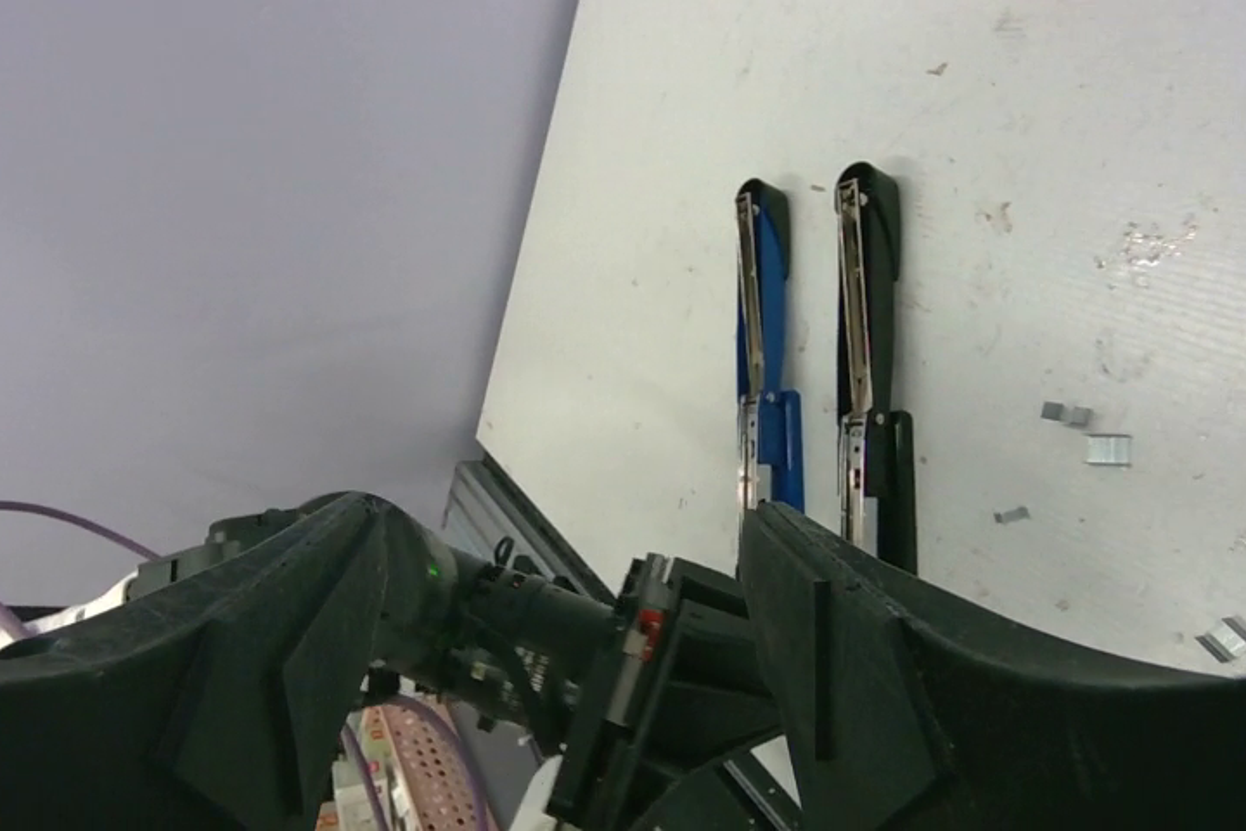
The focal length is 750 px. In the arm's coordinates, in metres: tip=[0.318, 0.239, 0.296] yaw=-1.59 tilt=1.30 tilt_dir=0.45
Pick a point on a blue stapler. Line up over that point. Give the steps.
Blue stapler: pixel (769, 405)
Where the gripper would land: (1176, 518)
Gap right in the picture ≈ -0.197 m
Gap up in the picture ≈ 0.073 m
Picture right, in the arm's axes = (cos(yaw), sin(yaw)) = (cos(-1.59), sin(-1.59)) = (-0.019, -1.000)
Picture up, in the arm's axes = (-sin(yaw), cos(yaw)) = (1.000, -0.019)
Move = gap right · picture right + gap up · picture up = -0.197 · (-0.019, -1.000) + 0.073 · (1.000, -0.019) = (0.077, 0.196) m
New position = tip + move = (0.318, 0.239) + (0.077, 0.196) = (0.395, 0.435) m
Length of the move = √(0.077² + 0.196²) = 0.211 m
Already lined up (within 0.02 m)? 0.211 ≥ 0.02, so no
